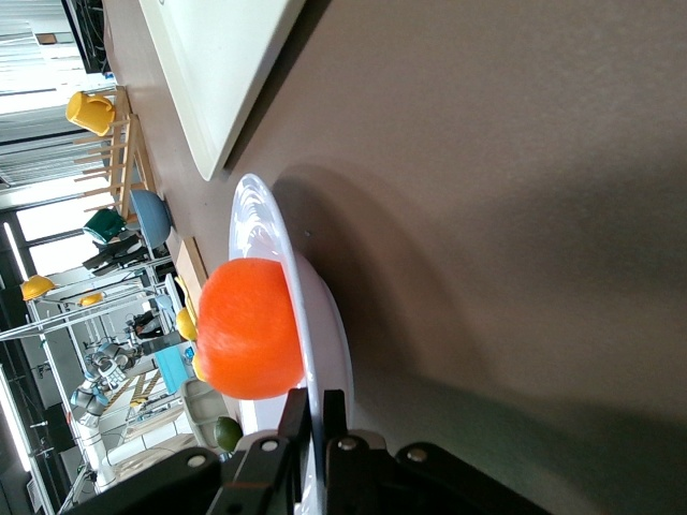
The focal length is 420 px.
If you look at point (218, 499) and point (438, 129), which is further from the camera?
point (438, 129)

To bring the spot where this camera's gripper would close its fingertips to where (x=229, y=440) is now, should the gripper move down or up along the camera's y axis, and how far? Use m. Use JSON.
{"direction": "down", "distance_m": 0.385}

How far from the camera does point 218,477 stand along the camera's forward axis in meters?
0.108

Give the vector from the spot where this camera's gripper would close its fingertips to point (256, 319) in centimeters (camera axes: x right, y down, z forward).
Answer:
(-3.1, -3.2, 2.9)

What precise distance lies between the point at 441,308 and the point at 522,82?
0.257 feet

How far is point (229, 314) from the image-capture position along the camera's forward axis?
195 mm

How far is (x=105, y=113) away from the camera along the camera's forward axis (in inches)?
34.79

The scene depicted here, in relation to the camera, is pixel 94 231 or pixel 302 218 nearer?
pixel 302 218

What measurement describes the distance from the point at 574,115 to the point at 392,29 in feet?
0.213

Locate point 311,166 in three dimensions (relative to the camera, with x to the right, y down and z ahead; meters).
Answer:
(-0.017, -0.045, 0.203)

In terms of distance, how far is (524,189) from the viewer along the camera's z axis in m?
0.102

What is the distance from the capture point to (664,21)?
0.225ft

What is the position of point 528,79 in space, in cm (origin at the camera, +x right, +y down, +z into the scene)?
(4.1, -4.0, 9.2)

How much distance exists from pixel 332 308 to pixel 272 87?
12.2 cm

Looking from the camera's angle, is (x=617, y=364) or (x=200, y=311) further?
(x=200, y=311)

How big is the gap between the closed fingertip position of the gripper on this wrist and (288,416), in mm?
29

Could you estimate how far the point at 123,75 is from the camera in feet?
2.686

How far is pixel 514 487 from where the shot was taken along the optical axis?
14.0 cm

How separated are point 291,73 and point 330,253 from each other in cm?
8.8

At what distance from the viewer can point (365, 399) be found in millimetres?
232

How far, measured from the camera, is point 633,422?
9.5 cm

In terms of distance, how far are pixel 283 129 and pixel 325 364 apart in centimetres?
12.6

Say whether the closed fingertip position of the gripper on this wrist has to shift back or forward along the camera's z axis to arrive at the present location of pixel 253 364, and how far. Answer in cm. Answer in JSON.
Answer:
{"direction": "forward", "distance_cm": 2.7}

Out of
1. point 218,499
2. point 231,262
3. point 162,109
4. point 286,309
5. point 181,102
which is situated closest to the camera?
point 218,499

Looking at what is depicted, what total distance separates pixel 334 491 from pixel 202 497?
0.038m

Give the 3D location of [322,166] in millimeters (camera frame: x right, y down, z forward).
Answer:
(-11, -43, 193)

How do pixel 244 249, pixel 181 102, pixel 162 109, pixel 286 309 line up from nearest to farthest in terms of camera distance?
pixel 286 309 → pixel 244 249 → pixel 181 102 → pixel 162 109
